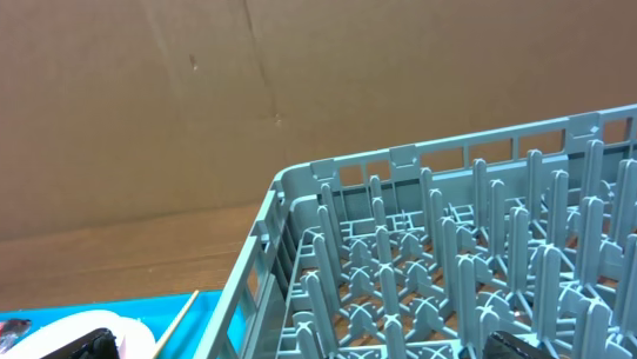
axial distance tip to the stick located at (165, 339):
193 millimeters.
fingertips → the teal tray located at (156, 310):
380 millimeters.
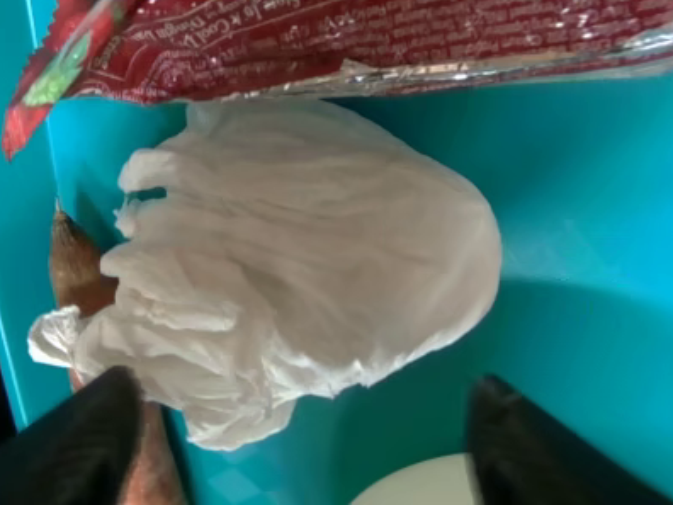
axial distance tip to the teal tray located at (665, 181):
20 millimeters.
